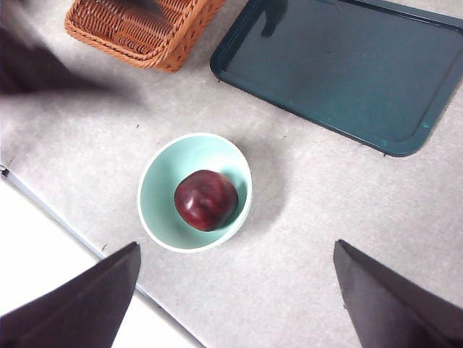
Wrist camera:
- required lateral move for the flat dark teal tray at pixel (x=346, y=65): Right.
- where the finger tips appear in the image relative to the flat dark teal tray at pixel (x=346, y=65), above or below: Below.
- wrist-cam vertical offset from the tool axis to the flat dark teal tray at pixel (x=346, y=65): Up by 51 millimeters.
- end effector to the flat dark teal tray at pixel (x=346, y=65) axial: 279 millimeters.
